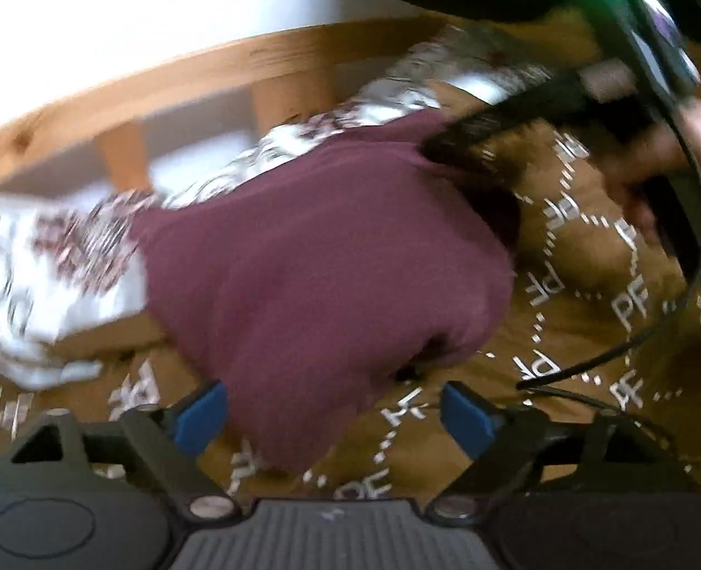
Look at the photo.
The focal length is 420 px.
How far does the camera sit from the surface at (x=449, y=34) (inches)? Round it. About 17 in.
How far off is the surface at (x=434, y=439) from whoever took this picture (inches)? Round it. That's 9 in.
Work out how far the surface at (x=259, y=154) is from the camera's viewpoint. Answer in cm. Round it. That's 45 cm.
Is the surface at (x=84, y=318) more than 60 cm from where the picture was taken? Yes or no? No.
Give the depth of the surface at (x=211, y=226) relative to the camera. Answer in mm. Somewhere near 260 mm.
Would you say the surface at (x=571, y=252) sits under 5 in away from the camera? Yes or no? No.
